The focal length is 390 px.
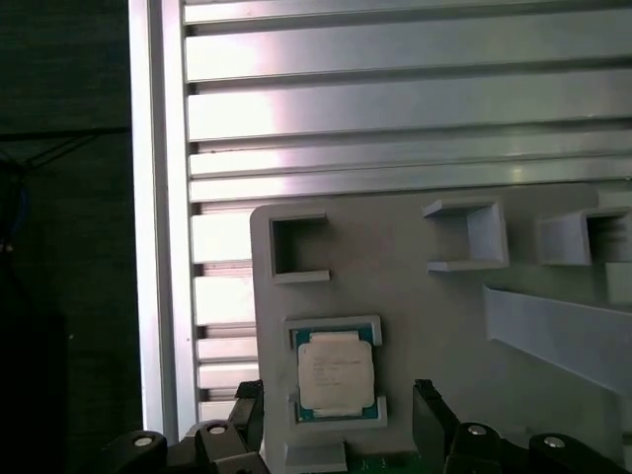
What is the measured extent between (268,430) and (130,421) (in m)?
1.041

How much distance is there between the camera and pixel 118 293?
3.600 feet

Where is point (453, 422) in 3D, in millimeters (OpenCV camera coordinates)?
(42, 55, 117)

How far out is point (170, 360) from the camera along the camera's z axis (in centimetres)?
25.3

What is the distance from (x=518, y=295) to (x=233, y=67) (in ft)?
0.725

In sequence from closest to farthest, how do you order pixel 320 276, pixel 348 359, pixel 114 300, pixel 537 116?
pixel 320 276
pixel 348 359
pixel 537 116
pixel 114 300

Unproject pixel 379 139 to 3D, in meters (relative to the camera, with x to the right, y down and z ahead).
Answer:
(0.043, -0.066, 0.254)

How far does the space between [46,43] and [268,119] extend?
4.221ft

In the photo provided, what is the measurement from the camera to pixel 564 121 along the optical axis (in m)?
0.250

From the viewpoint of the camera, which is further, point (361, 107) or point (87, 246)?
point (87, 246)

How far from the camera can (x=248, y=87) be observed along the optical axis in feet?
0.850

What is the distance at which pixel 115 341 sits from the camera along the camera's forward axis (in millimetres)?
1089

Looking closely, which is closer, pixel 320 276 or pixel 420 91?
pixel 320 276

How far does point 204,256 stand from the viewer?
0.831ft

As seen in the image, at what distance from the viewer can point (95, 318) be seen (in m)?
1.095

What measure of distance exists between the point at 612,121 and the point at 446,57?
4.50 inches

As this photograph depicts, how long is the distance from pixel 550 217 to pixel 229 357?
21.5 cm

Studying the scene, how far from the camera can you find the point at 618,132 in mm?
249

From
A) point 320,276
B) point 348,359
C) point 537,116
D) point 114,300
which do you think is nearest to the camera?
point 320,276

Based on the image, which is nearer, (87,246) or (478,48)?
(478,48)

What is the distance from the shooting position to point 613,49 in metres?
0.251

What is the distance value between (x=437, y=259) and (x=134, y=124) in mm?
214

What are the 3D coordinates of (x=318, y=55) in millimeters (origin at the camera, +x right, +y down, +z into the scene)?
(3, -122, 256)
